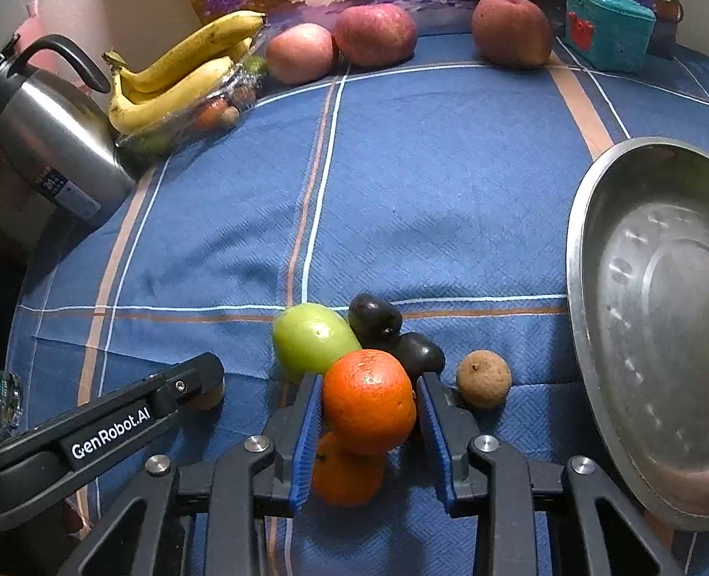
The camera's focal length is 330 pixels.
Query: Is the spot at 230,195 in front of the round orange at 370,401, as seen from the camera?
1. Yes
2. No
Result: 2
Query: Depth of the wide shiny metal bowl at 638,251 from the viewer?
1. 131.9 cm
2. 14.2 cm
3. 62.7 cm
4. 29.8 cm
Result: 2
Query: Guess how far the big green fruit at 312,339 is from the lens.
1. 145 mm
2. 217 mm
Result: 1
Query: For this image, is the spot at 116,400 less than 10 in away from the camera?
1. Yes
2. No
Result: 1
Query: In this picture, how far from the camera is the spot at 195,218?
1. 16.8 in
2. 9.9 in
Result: 2
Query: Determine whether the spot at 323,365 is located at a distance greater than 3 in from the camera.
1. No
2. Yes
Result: 2
